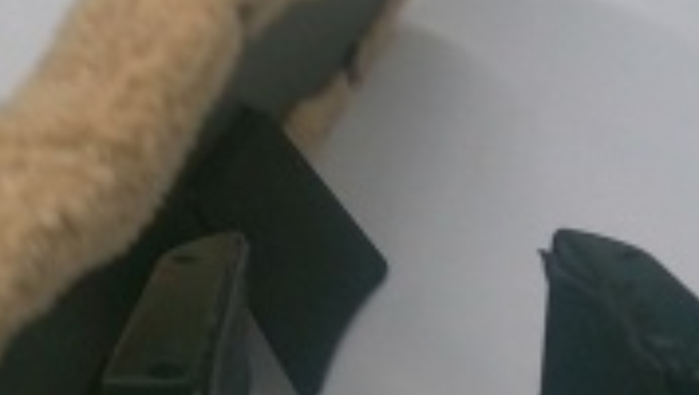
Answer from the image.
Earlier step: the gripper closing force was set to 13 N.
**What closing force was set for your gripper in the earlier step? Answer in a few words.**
It was 13 N

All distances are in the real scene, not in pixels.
**What's the length of the vector from point (464, 88) to point (539, 77)?**
27 mm

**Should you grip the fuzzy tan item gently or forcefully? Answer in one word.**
Gently

**What's the spatial distance between the fleece @ (37, 144) and point (179, 310)?**
71 mm

**When you look at this picture and think about how far things are from the camera, which would you say is nearer, point (124, 41) or point (179, 310)?**
Point (179, 310)

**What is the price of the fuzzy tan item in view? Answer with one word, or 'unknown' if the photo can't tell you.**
Unknown

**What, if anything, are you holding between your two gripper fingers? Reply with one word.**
Nothing

